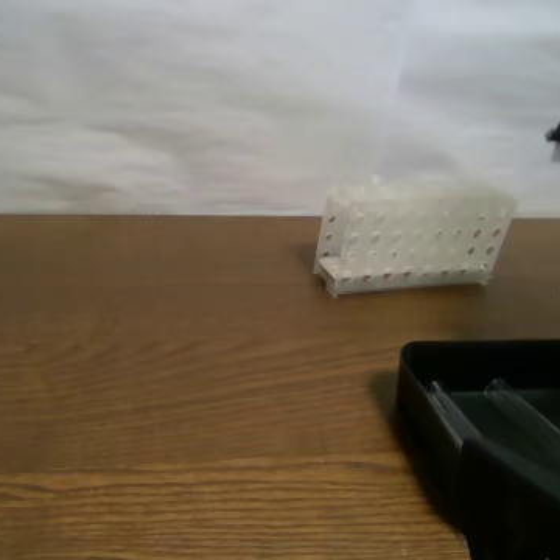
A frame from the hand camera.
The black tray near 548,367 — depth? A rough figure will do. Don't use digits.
thirty-six centimetres
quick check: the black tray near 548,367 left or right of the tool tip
right
